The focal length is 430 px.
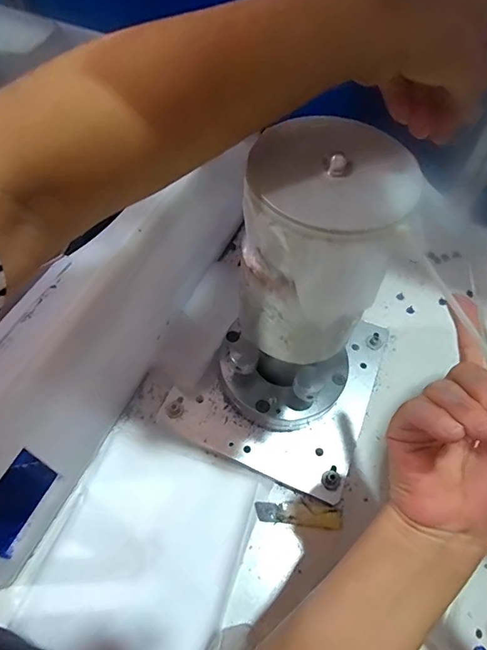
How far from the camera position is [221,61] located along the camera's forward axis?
204 millimetres

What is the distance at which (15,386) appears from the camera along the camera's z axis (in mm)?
290

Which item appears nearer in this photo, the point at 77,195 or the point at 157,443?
the point at 77,195

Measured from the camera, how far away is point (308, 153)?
26.8 centimetres

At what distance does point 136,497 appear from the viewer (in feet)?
1.382

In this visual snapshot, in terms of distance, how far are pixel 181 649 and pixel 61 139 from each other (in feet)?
1.291

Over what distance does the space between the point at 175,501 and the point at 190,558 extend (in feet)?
0.174

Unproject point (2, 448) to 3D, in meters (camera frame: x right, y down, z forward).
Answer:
(-0.160, 0.082, 0.283)

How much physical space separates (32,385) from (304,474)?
0.274 meters

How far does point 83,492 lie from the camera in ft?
1.385

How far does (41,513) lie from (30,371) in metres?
0.171

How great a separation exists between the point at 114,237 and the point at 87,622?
1.080 ft

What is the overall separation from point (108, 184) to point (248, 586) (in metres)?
0.365

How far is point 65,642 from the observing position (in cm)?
35.3

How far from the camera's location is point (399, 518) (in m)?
0.258

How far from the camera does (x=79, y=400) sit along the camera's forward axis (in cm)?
37.5

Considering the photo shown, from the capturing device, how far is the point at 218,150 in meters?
0.251

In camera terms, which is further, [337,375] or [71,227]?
[337,375]

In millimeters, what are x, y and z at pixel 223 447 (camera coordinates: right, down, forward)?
(-21, 130, 450)

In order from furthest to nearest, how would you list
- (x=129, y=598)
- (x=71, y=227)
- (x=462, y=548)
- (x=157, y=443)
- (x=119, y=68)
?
(x=157, y=443) > (x=129, y=598) > (x=462, y=548) > (x=71, y=227) > (x=119, y=68)

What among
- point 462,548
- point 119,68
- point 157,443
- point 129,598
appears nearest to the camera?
point 119,68

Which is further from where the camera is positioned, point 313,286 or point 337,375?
point 337,375

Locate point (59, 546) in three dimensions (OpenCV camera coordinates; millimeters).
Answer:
(-172, 206, 395)
